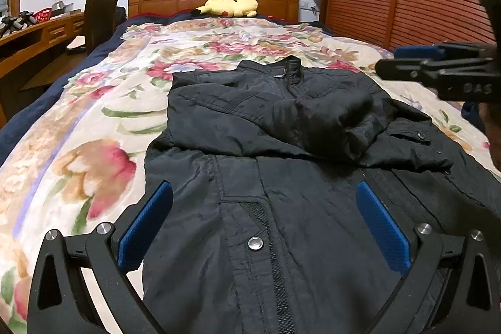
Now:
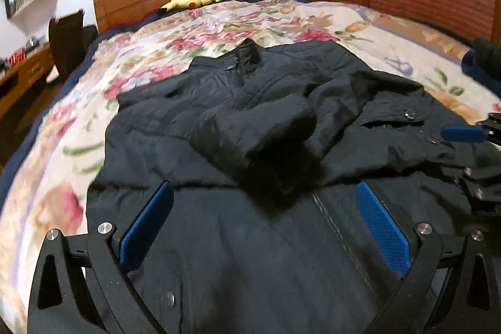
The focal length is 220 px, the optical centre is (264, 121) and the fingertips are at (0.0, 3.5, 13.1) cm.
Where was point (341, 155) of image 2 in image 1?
[379, 149]
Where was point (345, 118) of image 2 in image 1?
[379, 127]
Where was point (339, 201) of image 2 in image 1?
[379, 179]
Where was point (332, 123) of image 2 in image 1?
[372, 128]
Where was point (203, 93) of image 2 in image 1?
[260, 90]
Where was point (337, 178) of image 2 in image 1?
[377, 163]
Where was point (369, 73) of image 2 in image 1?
[393, 102]
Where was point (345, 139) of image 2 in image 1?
[380, 141]
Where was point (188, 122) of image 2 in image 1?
[254, 109]
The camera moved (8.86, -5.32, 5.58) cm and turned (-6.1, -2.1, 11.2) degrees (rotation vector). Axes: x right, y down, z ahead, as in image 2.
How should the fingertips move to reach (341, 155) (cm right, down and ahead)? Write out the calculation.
In image 1: (379, 149)
Lens distortion: noticeable, but triangulation still works here
With the camera's turn undone = (379, 149) rotated by (6.1, 2.1, -11.2) degrees = (390, 102)
Shift in y = 102 - 155 = -53 px
Pixels from centre = 102 - 121 = -19 px
Depth = (focal length * move down - pixels from centre * move ahead) / shift = (220 * (-5.32) - (-19) * 5.58) / (-53) = (-1170.4 - (-106.02)) / (-53) = -1064.38 / (-53) = 20.1 cm
Right of the camera: about 7.3 cm
Down from the camera: about 3.3 cm
From the fingertips = (right, down, depth) - fingertips = (7.3, 3.3, 20.1) - (0.0, 3.5, 13.1) = (7.3, -0.2, 7.0) cm
Between the fingers? no
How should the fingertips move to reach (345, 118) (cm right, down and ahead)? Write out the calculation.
In image 1: (379, 127)
Lens distortion: too large to triangulate
Depth: about 23.5 cm
Right of the camera: about 9.0 cm
Down from the camera: about -0.4 cm
From the fingertips = (right, down, depth) - fingertips = (9.0, -0.4, 23.5) - (0.0, 3.5, 13.1) = (9.0, -3.9, 10.4) cm
Between the fingers? no
